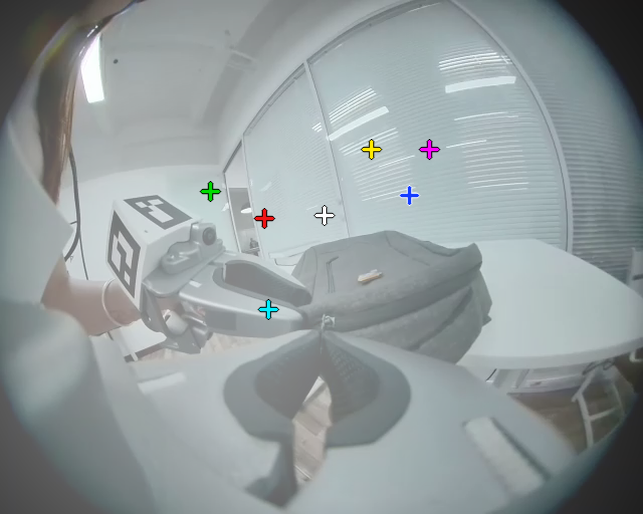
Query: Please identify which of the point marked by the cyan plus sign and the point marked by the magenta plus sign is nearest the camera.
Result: the point marked by the cyan plus sign
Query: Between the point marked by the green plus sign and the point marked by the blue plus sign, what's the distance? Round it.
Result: 257 cm
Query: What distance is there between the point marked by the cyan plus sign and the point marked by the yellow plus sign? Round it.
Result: 85 cm
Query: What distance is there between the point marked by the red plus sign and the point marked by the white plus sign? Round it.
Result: 78 cm
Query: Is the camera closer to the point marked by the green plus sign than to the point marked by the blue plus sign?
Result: no
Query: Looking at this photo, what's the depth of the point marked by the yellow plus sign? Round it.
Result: 65 cm
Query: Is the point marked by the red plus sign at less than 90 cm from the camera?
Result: no
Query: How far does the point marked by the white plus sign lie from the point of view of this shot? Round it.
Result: 95 cm
